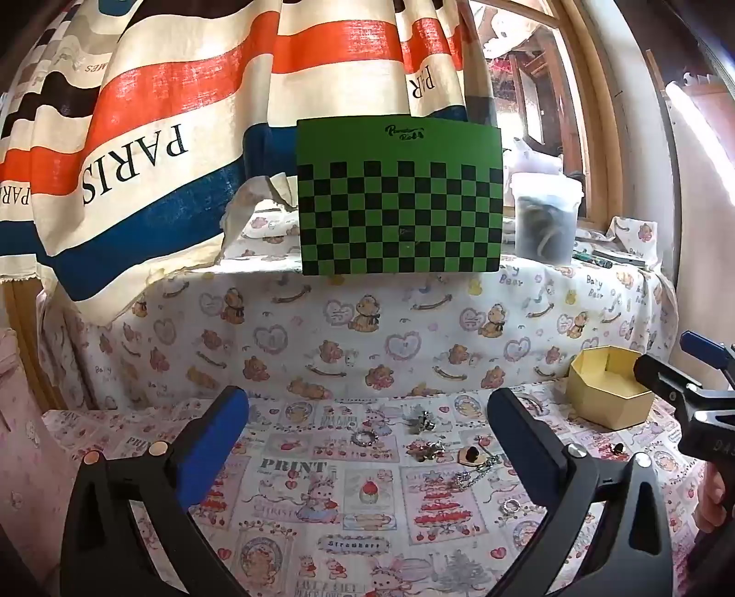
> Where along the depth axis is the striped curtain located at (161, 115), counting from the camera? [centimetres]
I'd say 16.8 cm.
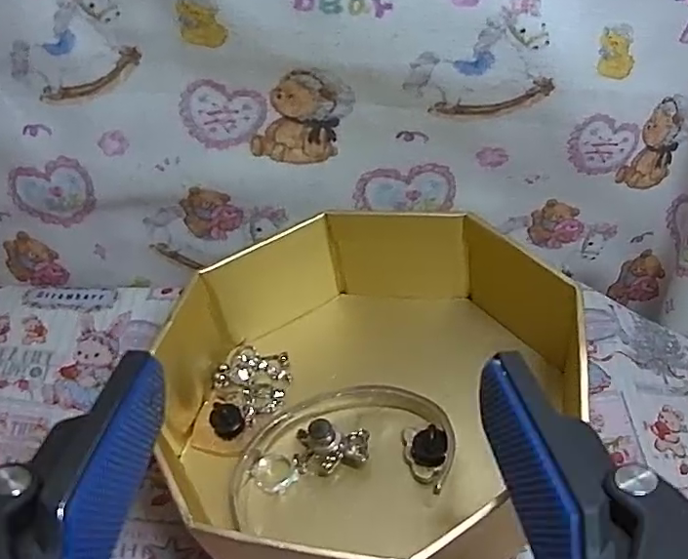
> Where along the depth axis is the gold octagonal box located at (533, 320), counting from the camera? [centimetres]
I'd say 18.3 cm.
